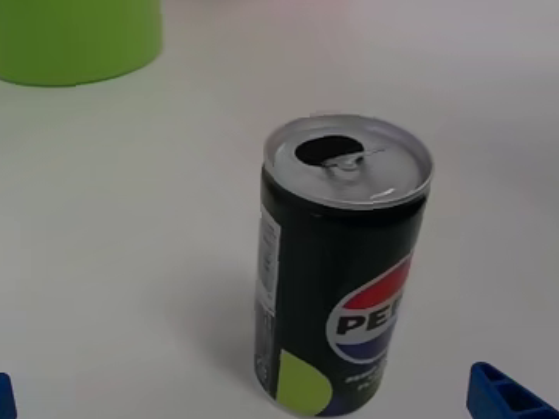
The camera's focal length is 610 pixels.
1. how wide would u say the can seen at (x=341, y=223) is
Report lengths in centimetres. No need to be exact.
Maybe 5cm.
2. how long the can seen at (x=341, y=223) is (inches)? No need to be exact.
Approximately 4in.
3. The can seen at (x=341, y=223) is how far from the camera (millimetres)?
It's about 173mm away.
